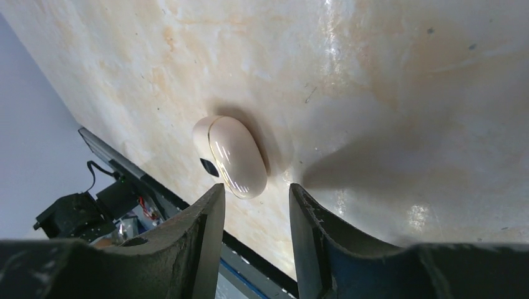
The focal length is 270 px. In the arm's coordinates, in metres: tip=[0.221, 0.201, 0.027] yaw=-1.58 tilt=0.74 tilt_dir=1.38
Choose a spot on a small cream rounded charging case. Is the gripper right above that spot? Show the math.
Small cream rounded charging case: pixel (223, 139)
Spot straight below the gripper: (262, 183)
Error right in the image ≈ -0.021 m
Error up in the image ≈ 0.025 m
Image right, in the arm's axes = (cos(yaw), sin(yaw)) = (cos(-1.58), sin(-1.58)) = (-0.009, -1.000)
Image up, in the arm's axes = (-sin(yaw), cos(yaw)) = (1.000, -0.009)
Move = error right × image right + error up × image up = -0.021 × (-0.009, -1.000) + 0.025 × (1.000, -0.009) = (0.025, 0.021) m
Goal = tip + move = (0.221, 0.201) + (0.025, 0.021) = (0.246, 0.222) m
Length of the move = √(0.025² + 0.021²) = 0.033 m
Lined up (within 0.02 m)? 0.033 ≥ 0.02, so no
